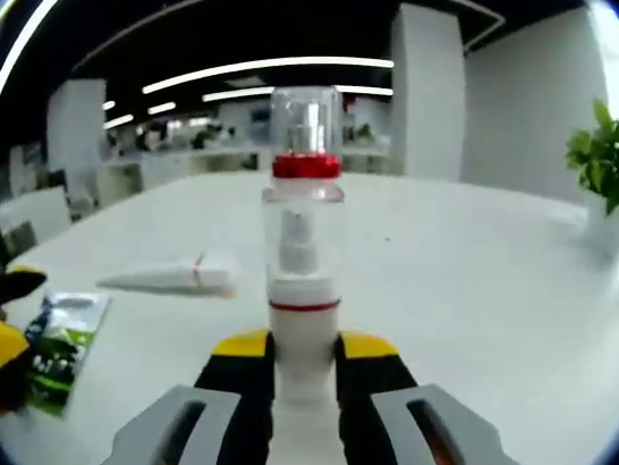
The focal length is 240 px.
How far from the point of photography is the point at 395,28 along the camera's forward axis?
6.414 feet

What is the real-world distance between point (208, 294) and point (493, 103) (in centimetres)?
356.5

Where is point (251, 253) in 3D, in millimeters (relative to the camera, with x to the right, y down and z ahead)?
(-73, 27, 297)

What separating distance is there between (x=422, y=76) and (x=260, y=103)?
3274 millimetres

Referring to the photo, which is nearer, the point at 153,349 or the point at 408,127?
the point at 153,349

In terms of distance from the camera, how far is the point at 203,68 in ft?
11.61

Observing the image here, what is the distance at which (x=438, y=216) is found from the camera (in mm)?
434

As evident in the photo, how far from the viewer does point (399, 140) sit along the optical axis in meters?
2.37

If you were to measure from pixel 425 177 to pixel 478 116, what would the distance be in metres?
1.61

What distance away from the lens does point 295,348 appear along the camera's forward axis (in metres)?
0.09

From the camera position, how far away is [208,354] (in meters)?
0.15

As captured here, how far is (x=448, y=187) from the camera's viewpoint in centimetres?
69.9

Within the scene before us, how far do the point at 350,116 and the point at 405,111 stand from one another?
2506mm

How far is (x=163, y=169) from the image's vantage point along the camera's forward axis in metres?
2.31

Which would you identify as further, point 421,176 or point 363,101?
point 363,101

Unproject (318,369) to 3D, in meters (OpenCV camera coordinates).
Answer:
(0.004, 0.064, 0.100)

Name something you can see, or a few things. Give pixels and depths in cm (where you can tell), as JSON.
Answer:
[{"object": "tabletop", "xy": [492, 296], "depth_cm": 19.7}, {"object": "potted plant", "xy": [617, 183]}, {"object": "tall pump bottle", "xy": [305, 251], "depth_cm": 8.2}, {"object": "white tube", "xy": [169, 280], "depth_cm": 20.9}]

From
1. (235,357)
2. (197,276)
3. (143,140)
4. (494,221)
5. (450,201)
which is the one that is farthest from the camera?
(143,140)
